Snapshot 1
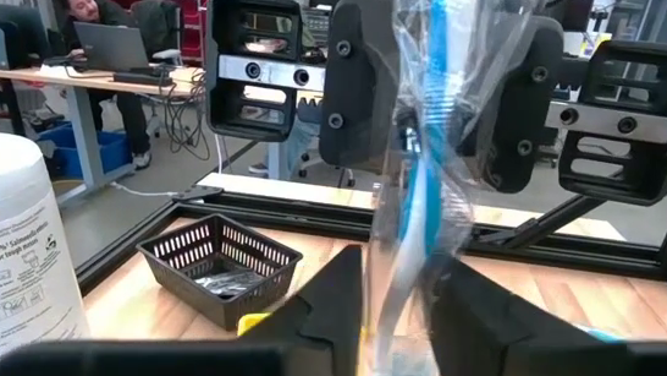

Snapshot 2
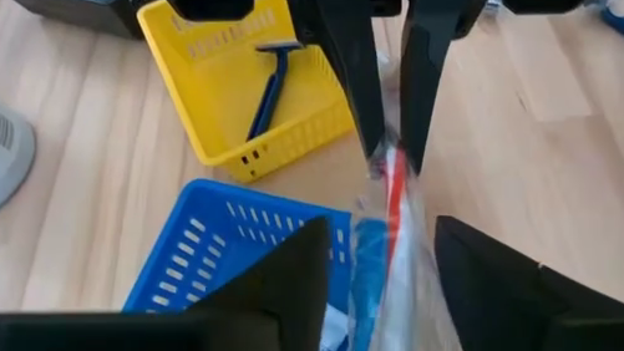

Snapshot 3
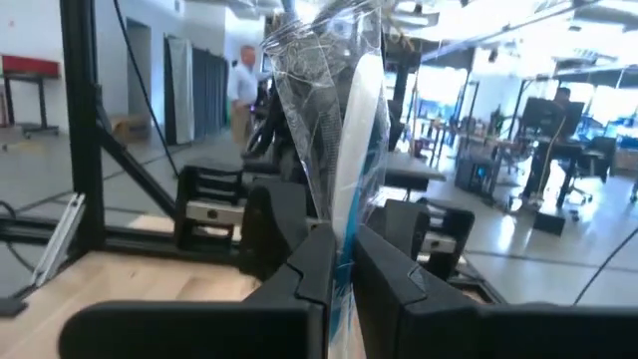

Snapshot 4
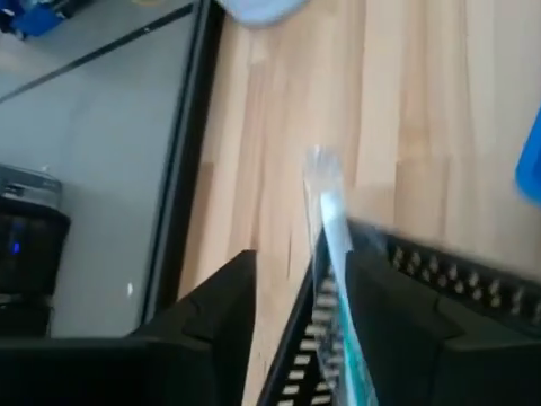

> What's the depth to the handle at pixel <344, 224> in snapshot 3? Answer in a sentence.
The distance from the camera to the handle at pixel <344, 224> in snapshot 3 is 102 mm.
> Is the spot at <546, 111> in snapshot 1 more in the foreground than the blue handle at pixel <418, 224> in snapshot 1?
no
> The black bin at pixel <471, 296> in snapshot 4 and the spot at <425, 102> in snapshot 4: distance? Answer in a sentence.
The actual distance between the black bin at pixel <471, 296> in snapshot 4 and the spot at <425, 102> in snapshot 4 is close to 115 mm.
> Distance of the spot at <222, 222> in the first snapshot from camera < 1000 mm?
yes
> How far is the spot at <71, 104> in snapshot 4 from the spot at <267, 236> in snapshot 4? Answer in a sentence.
The vector from the spot at <71, 104> in snapshot 4 to the spot at <267, 236> in snapshot 4 has a length of 2668 mm.
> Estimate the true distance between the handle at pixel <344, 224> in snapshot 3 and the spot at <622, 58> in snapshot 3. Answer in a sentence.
The estimated distance from the spot at <622, 58> in snapshot 3 to the handle at pixel <344, 224> in snapshot 3 is 5845 mm.
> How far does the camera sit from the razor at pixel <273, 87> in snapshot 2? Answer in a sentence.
The depth of the razor at pixel <273, 87> in snapshot 2 is 301 mm.
